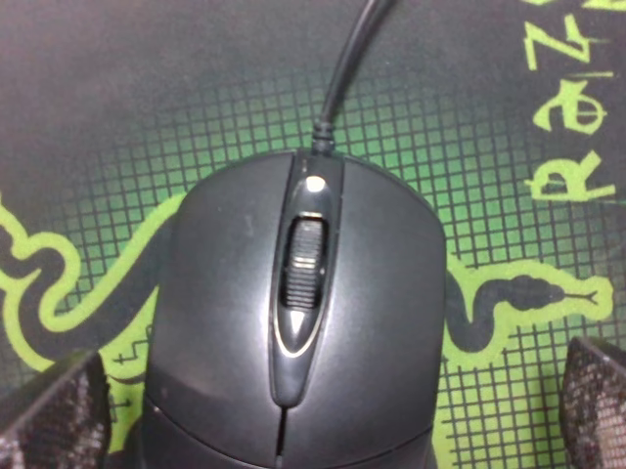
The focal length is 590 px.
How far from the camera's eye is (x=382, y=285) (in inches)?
4.48

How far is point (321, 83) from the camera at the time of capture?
136mm

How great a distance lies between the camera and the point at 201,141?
0.137m

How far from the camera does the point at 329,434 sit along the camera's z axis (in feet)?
0.352

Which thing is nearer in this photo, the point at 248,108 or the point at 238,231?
the point at 238,231

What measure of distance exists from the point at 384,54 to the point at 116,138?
65mm

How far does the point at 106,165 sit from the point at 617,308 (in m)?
0.123

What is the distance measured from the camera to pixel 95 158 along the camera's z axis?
13.8cm

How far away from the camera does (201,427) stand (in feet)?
0.354

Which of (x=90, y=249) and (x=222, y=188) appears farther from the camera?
(x=90, y=249)

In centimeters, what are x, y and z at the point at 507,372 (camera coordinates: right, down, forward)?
(4.6, 3.1, 13.9)

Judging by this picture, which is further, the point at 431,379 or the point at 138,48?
the point at 138,48

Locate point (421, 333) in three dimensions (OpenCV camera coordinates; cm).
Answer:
(2.1, 1.8, 11.4)

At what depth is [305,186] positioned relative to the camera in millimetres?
117

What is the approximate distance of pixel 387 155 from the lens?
13.5 centimetres

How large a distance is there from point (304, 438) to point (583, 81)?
0.324 feet

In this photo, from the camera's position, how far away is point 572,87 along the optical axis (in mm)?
134

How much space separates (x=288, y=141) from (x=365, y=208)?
30 mm

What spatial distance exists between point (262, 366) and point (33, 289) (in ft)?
0.218

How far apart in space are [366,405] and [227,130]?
6.9 centimetres

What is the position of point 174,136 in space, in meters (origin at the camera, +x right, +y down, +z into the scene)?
(-0.032, -0.024, 0.137)
